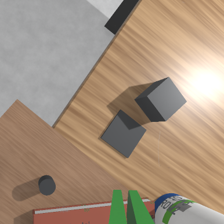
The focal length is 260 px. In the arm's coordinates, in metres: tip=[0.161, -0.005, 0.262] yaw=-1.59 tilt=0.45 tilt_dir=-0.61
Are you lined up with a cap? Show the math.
Cap: pixel (46, 185)
Spot straight below the gripper: (56, 149)
Offset right in the image ≈ -0.012 m
Offset up in the image ≈ -0.038 m
Image right, in the arm's axes = (cos(yaw), sin(yaw)) = (cos(-1.59), sin(-1.59)) = (-0.019, -1.000)
Image up, in the arm's axes = (-sin(yaw), cos(yaw)) = (1.000, -0.019)
Move = offset right · image right + offset up · image up = -0.012 · (-0.019, -1.000) + (-0.038) · (1.000, -0.019) = (-0.038, 0.013) m
Target = tip + move = (0.161, -0.005) + (-0.038, 0.013) = (0.123, 0.008) m
Length of the move = √((-0.038)² + 0.013²) = 0.040 m
Lined up (within 0.02 m)? 0.040 ≥ 0.02, so no
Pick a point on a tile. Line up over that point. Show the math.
Tile: pixel (123, 133)
Spot straight below the gripper: (56, 149)
Offset right in the image ≈ 0.090 m
Offset up in the image ≈ 0.023 m
Image right, in the arm's axes = (cos(yaw), sin(yaw)) = (cos(-1.59), sin(-1.59)) = (-0.019, -1.000)
Image up, in the arm's axes = (-sin(yaw), cos(yaw)) = (1.000, -0.019)
Move = offset right · image right + offset up · image up = 0.090 · (-0.019, -1.000) + 0.023 · (1.000, -0.019) = (0.021, -0.090) m
Target = tip + move = (0.161, -0.005) + (0.021, -0.090) = (0.182, -0.095) m
Length of the move = √(0.021² + (-0.090)²) = 0.092 m
Already lined up (within 0.02 m)? 0.092 ≥ 0.02, so no
